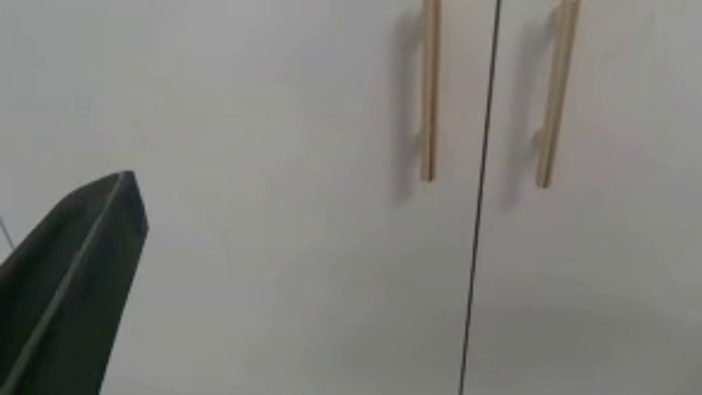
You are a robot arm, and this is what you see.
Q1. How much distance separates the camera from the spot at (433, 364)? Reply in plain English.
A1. Roughly 73.2cm.

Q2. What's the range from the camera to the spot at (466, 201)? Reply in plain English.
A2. Its depth is about 58.4cm.

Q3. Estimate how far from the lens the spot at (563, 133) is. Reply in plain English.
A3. It's about 53.2cm away.

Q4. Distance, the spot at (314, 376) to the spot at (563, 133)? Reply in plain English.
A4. 36.7cm or so.

